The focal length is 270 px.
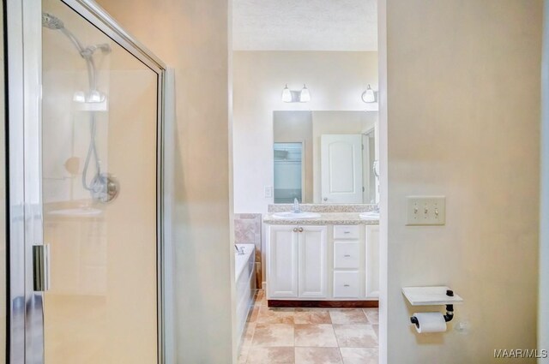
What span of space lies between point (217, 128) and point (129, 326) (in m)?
0.98

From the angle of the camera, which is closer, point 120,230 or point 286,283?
point 120,230

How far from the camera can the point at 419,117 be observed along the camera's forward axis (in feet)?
3.89

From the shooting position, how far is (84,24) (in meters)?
0.94

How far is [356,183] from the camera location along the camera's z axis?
119 inches

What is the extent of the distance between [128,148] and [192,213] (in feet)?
1.43

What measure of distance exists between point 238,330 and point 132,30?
1979mm

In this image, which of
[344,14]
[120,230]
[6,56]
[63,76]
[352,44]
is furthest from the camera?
[352,44]

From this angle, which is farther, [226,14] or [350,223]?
[350,223]

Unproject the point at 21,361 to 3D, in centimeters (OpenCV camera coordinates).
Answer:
(-61, 43, 65)

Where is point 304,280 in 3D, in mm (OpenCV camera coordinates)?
(292, 946, 2619)

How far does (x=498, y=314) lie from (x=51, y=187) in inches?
72.8

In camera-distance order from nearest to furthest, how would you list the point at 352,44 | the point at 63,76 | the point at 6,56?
the point at 6,56
the point at 63,76
the point at 352,44

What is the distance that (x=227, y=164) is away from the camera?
1218 millimetres

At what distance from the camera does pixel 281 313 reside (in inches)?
100

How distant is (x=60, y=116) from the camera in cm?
105

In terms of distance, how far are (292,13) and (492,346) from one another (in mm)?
2487

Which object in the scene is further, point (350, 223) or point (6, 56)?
point (350, 223)

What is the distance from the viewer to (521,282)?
118 cm

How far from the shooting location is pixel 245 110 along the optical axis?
304 cm

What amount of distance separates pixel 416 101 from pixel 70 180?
1471 millimetres

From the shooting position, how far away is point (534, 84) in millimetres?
1170

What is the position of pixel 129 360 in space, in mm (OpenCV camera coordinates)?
(-635, 779, 1192)
